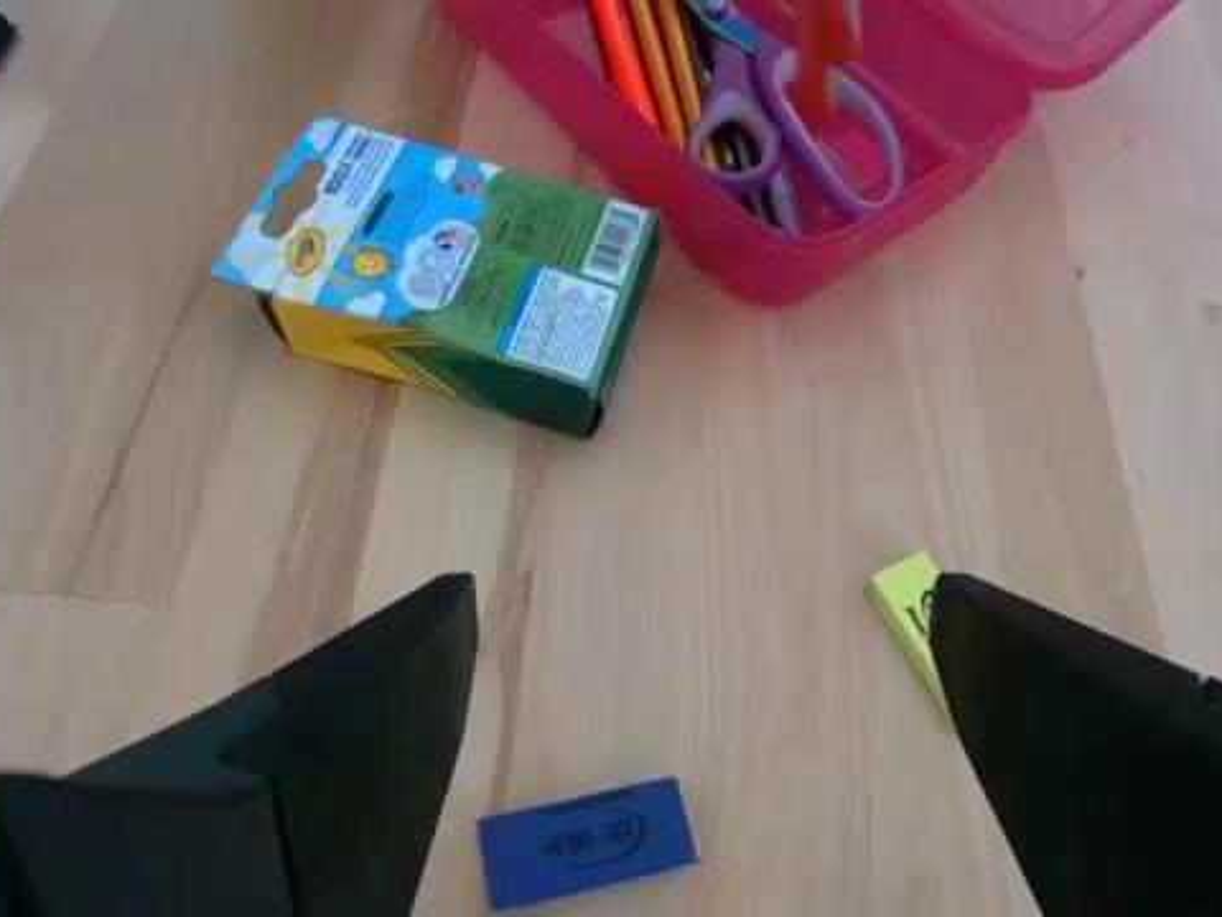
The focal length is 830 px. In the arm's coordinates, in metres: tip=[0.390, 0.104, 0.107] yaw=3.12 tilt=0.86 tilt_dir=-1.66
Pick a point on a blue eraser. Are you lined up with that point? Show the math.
Blue eraser: at (586, 836)
Going straight down, the gripper lands at: (626, 750)
Offset right in the picture: about -0.010 m
Offset up in the picture: about -0.021 m
Picture right, in the arm's axes = (cos(yaw), sin(yaw)) = (cos(3.12), sin(3.12)) = (-1.000, 0.022)
Picture up, in the arm's axes = (-sin(yaw), cos(yaw)) = (-0.022, -1.000)
Move = offset right * picture right + offset up * picture up = -0.010 * (-1.000, 0.022) + (-0.021) * (-0.022, -1.000) = (0.010, 0.021) m
New position = tip + move = (0.390, 0.104) + (0.010, 0.021) = (0.400, 0.125) m
Length of the move = sqrt(0.010^2 + 0.021^2) = 0.023 m
Lined up (within 0.02 m)? 0.023 >= 0.02, so no
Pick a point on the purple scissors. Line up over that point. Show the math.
Purple scissors: at (785, 128)
Going straight down, the gripper lands at: (626, 750)
Offset right in the picture: about 0.055 m
Offset up in the picture: about 0.209 m
Picture right, in the arm's axes = (cos(yaw), sin(yaw)) = (cos(3.12), sin(3.12)) = (-1.000, 0.022)
Picture up, in the arm's axes = (-sin(yaw), cos(yaw)) = (-0.022, -1.000)
Move = offset right * picture right + offset up * picture up = 0.055 * (-1.000, 0.022) + 0.209 * (-0.022, -1.000) = (-0.060, -0.208) m
New position = tip + move = (0.390, 0.104) + (-0.060, -0.208) = (0.330, -0.104) m
Length of the move = sqrt((-0.060)^2 + (-0.208)^2) = 0.216 m
Lined up to begin with (within 0.02 m)? 0.216 >= 0.02, so no
